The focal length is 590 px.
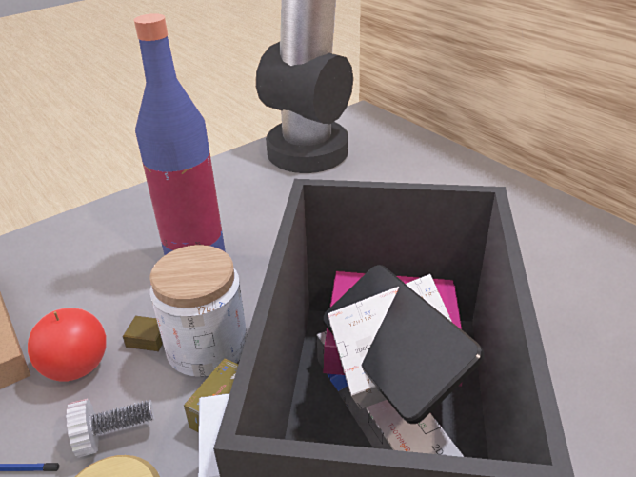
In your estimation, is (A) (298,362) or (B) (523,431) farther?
(A) (298,362)

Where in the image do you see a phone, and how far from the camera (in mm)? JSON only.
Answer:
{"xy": [411, 347], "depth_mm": 445}

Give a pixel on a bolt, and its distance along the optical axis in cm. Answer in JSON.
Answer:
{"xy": [103, 423], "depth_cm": 52.6}

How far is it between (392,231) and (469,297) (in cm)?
11.7

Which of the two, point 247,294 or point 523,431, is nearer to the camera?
point 523,431

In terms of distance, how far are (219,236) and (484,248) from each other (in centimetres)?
31.6

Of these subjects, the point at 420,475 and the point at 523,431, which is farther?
the point at 523,431

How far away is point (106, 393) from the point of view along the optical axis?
588 mm

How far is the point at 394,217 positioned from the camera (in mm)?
580

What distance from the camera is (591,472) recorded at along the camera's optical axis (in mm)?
507

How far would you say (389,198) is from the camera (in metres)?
0.567

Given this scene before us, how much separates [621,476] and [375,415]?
0.696ft

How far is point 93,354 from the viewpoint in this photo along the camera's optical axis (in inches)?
22.89

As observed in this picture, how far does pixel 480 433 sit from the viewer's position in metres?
0.537

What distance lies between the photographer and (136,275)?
73.3cm

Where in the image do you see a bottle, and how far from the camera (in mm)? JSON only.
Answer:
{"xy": [174, 149], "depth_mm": 622}

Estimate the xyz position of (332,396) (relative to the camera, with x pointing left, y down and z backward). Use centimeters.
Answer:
(-1.4, 15.3, -57.4)

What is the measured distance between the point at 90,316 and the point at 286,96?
0.432 meters

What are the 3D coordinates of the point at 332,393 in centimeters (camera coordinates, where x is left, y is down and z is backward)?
(-1.4, 15.1, -57.7)

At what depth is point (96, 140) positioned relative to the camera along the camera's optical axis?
263.2 centimetres

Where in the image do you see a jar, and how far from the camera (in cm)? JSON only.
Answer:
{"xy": [198, 308], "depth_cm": 54.6}
